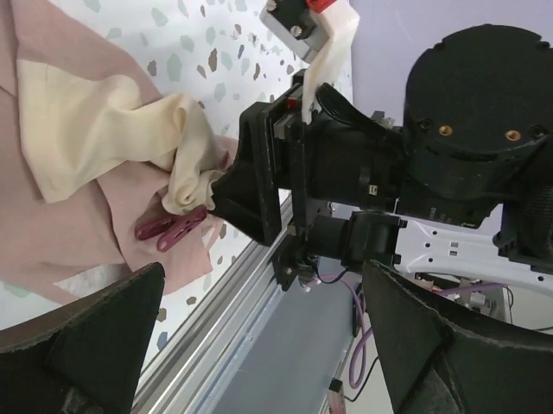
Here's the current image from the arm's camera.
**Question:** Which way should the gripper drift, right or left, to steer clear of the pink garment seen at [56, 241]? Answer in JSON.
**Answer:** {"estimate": "right"}

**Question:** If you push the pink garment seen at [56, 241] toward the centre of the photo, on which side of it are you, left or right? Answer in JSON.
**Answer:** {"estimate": "left"}

